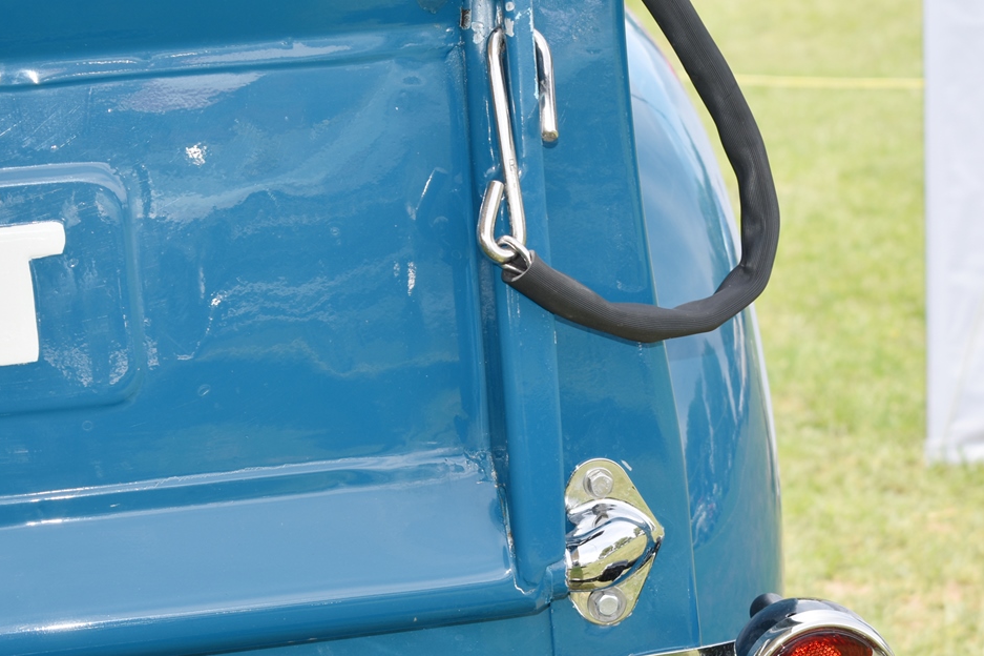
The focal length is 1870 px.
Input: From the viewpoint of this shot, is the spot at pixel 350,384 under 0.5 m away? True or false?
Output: false
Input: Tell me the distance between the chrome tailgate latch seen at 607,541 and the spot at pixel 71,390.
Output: About 0.35 m.
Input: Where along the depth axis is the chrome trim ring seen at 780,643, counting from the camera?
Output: Roughly 1.20 m.
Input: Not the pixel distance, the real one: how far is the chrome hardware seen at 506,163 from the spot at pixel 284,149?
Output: Around 0.15 m.
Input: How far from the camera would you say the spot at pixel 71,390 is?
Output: Close to 1.17 m.
